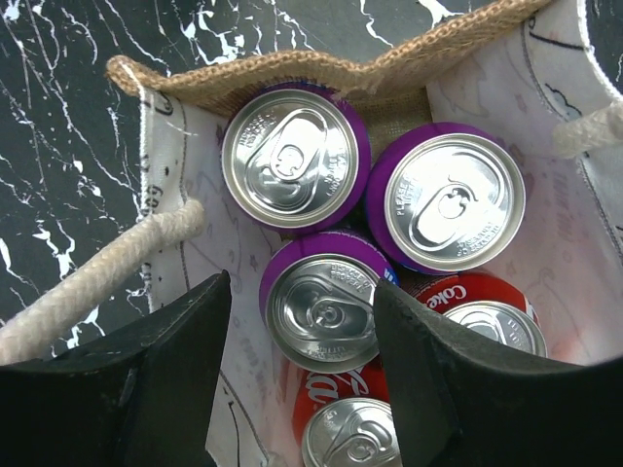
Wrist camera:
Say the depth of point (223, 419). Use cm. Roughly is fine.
Point (223, 419) sits about 14 centimetres away.
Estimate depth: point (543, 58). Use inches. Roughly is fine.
Roughly 5 inches.
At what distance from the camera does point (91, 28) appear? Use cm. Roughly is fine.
It's roughly 26 centimetres from the lens.
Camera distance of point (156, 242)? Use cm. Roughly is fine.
11 centimetres or so.
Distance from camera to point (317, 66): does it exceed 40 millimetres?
Yes.
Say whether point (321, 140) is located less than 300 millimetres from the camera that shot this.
Yes.
